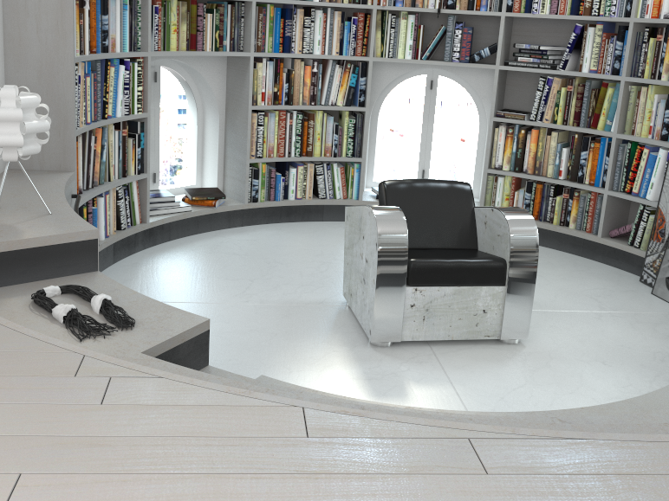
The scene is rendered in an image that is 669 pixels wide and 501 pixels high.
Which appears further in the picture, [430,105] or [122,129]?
[430,105]

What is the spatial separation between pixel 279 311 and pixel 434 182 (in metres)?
1.10

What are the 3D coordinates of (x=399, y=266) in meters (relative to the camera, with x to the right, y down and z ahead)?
(0.31, 0.07, 3.67)

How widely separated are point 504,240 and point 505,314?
1.21ft

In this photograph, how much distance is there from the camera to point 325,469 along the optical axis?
1.52m

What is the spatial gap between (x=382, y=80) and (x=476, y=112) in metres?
26.1

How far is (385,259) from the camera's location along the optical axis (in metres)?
3.65

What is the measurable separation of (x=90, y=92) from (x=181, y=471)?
3.14 metres

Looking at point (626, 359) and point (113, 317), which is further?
point (626, 359)

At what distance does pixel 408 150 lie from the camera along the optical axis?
3111 centimetres

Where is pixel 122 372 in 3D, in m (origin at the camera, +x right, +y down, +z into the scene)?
(-0.51, 0.29, 1.85)

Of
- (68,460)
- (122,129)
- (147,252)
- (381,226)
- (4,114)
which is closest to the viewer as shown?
(68,460)

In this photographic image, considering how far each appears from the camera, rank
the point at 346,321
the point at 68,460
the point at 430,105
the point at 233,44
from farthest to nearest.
1. the point at 430,105
2. the point at 233,44
3. the point at 346,321
4. the point at 68,460

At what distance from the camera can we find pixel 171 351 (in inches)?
97.9

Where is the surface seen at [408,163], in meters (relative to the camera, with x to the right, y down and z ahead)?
(3.01, -3.57, 31.23)

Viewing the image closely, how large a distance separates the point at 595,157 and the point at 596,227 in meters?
0.49

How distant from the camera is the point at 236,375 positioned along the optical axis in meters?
2.63

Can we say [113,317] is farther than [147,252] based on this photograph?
No

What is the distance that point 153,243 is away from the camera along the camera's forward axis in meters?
5.10

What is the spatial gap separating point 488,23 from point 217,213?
8.26ft

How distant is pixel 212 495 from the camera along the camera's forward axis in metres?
1.42

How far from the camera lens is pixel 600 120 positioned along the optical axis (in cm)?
531

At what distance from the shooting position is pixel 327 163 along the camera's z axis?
19.5 feet
